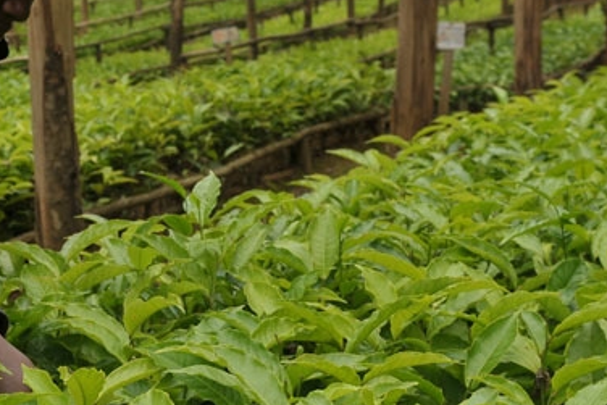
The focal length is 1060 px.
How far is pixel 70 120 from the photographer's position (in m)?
3.86

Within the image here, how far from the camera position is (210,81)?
8.95 meters

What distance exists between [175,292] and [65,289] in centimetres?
23

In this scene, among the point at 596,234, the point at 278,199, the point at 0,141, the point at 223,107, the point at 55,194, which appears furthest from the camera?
the point at 223,107

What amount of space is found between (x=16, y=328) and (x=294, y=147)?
6.76m

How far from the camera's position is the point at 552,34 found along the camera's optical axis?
18212 millimetres

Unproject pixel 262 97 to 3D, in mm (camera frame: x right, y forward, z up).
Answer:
(-323, 8221, 809)

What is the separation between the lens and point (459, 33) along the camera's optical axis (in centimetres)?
738

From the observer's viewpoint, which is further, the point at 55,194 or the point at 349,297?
the point at 55,194

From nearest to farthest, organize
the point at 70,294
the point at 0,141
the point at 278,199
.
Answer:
the point at 70,294
the point at 278,199
the point at 0,141

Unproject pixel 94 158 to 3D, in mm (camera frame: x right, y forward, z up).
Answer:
(-1144, 5725, 240)

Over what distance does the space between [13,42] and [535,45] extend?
12837mm

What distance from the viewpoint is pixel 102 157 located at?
5.84 metres

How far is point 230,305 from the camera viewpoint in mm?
2051

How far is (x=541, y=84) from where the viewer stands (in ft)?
30.7

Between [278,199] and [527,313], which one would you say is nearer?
[527,313]

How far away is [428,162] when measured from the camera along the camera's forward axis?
12.2ft

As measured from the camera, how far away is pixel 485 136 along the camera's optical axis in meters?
4.16

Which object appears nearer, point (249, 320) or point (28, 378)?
point (28, 378)

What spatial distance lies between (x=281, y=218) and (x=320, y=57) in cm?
1031

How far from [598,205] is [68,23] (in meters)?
2.07

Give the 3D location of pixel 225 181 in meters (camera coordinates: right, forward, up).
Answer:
(-0.53, 7.18, 0.14)

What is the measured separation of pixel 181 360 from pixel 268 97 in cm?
684
